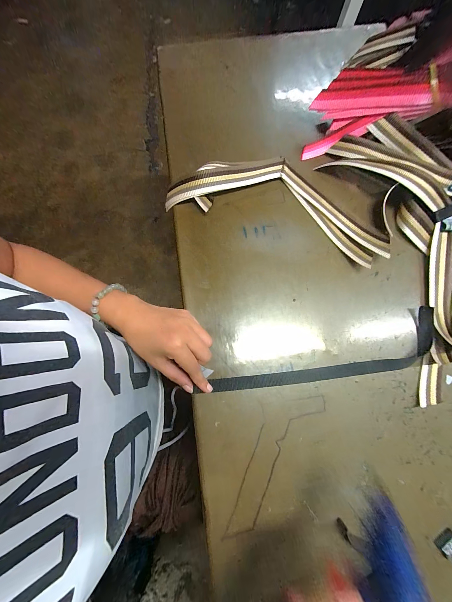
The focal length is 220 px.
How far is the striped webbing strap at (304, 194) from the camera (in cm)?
34.0
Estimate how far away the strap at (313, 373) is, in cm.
29.9
